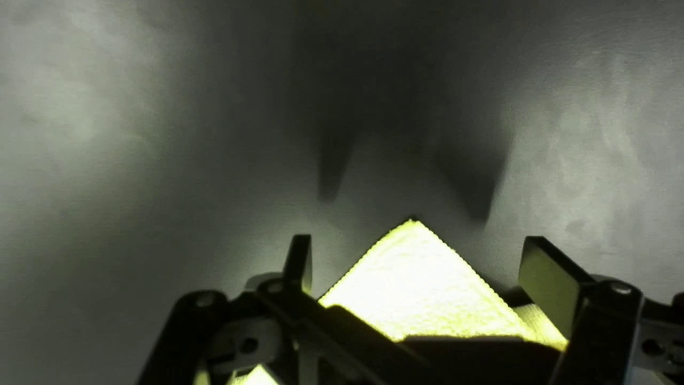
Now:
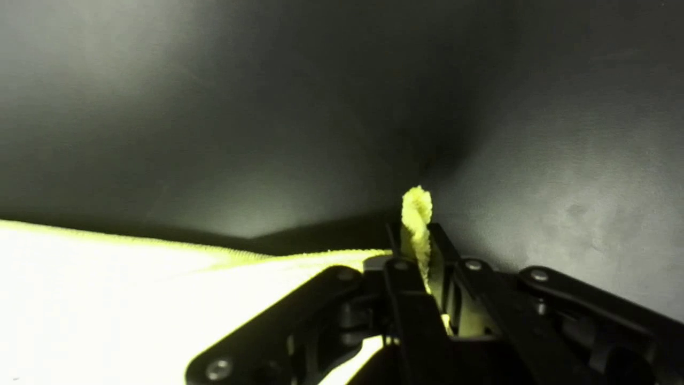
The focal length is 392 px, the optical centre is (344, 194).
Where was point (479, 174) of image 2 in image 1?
[468, 225]
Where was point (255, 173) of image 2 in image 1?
hidden
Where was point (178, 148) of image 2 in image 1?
[182, 293]
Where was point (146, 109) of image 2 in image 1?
[139, 269]
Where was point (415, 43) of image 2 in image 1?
[360, 134]
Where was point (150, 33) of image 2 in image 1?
[117, 206]
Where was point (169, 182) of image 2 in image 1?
hidden
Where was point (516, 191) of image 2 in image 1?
[509, 228]
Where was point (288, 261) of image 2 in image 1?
hidden
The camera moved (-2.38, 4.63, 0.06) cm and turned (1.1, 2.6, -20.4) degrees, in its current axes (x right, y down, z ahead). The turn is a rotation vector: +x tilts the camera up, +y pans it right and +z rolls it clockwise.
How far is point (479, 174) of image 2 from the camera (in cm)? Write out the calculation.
In image 1: (468, 225)
Lens distortion: small
Without the rotation = (468, 225) rotated by (-1.1, -2.6, 20.4) degrees = (430, 270)
Parallax in y = 270 - 174 = 96 px
Pixels from centre = 270 - 194 = 76 px
Depth = (focal length × move down - pixels from centre × move ahead) / parallax = (392 × 4.63 - 76 × 0.06) / 96 = (1814.96 - 4.56) / 96 = 1810.4 / 96 = 18.9 cm
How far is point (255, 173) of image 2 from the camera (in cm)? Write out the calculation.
In image 1: hidden, so can't triangulate
Depth ≈ 20.5 cm
